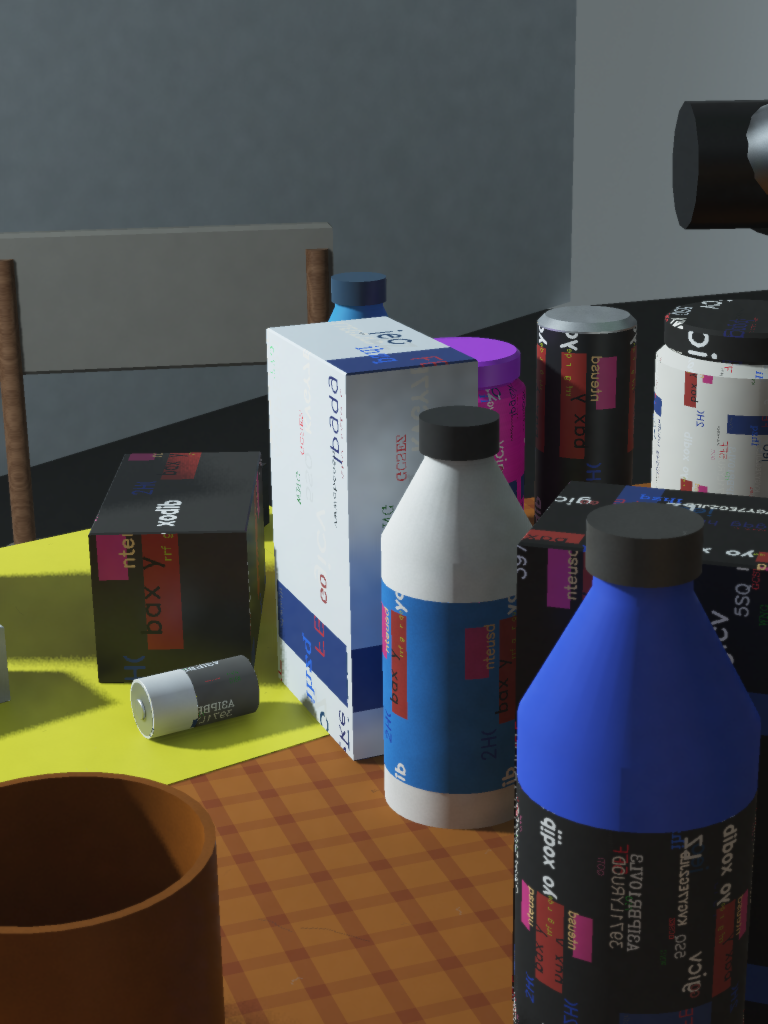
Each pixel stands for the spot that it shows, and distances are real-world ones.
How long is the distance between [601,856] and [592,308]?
1.744 ft

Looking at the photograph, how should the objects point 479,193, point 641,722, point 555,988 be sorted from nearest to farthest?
point 641,722 < point 555,988 < point 479,193

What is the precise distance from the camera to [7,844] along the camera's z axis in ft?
1.635

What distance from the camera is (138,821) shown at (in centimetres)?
49.8

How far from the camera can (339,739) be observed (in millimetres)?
726

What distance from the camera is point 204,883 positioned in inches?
17.69

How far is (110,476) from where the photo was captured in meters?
4.034

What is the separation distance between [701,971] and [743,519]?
138 mm

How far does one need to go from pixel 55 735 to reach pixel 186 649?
77 millimetres

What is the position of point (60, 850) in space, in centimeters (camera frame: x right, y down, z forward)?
(-9.5, 9.9, 50.5)

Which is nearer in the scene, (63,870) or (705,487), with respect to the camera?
(63,870)

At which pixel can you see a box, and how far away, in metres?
(178, 563), 0.775 metres

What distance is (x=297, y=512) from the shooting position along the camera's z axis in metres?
0.738

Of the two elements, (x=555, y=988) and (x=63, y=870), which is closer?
(x=555, y=988)

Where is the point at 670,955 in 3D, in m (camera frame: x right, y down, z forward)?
(0.074, 0.115, 0.447)

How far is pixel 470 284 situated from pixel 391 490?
4809 millimetres

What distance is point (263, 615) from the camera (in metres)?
0.872

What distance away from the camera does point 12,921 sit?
1.660 feet

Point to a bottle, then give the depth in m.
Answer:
(635, 795), 0.433 m
